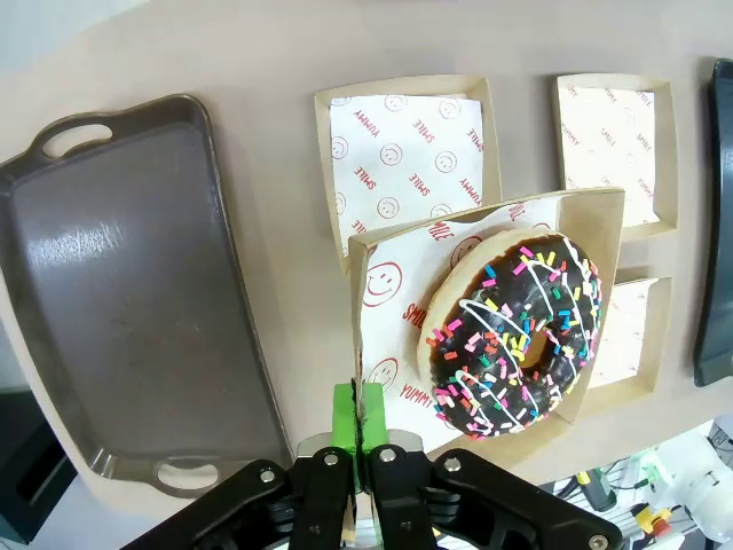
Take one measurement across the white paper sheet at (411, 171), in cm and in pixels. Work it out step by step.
True size: about 12.1 cm
Edges: (334, 176), (481, 167)
Apparent size = sqrt((481 - 334)^2 + (176 - 167)^2) = 147 px
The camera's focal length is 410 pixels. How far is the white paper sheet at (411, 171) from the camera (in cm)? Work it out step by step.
Distance = focal length * true size / apparent size = 410 * 12.1 / 147 = 33.7 cm
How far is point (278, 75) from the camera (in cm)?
30.0
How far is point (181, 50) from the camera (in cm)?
28.8
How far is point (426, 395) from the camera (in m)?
0.17
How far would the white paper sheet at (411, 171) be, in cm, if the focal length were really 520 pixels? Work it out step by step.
Distance = focal length * true size / apparent size = 520 * 12.1 / 147 = 42.8 cm
